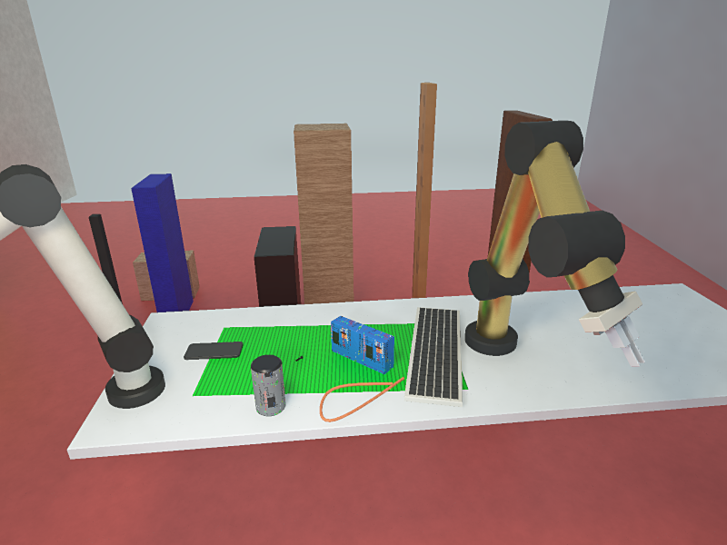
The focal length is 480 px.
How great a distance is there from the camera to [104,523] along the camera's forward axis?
1.64 m

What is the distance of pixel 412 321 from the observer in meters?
1.42

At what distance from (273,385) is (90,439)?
1.275 ft

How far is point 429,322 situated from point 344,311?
26.8 centimetres

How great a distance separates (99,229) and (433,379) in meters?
1.86

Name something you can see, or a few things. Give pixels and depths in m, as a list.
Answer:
- keyboard [435, 359]: 1.210 m
- phone [214, 351]: 1.260 m
- box [363, 344]: 1.186 m

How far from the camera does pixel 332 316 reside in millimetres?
1443

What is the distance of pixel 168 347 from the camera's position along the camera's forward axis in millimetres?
1293

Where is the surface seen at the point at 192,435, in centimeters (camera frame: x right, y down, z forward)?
(-35.6, 33.9, 98.8)

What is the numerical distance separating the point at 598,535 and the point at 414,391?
1.03m

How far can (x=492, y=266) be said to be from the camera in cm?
117.4

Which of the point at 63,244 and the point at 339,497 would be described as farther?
the point at 339,497

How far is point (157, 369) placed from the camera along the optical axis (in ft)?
3.75

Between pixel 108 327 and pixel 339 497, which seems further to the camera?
pixel 339 497

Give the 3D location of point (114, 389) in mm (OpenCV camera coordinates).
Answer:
(-563, 264, 1074)

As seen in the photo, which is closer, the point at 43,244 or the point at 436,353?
the point at 43,244

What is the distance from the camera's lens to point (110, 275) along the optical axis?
7.692ft

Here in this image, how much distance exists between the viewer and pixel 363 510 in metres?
1.68
